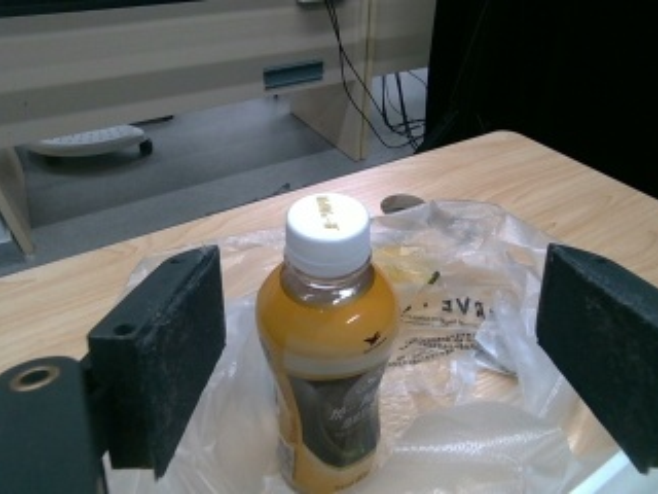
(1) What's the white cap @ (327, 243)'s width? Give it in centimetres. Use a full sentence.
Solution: The white cap @ (327, 243) is approximately 2.8 cm in width.
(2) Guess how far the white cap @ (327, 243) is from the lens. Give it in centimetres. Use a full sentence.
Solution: The camera depth at the white cap @ (327, 243) is 14.6 cm.
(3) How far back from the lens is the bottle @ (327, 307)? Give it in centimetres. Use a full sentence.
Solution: Measured from the camera, the bottle @ (327, 307) is 16.0 cm away.
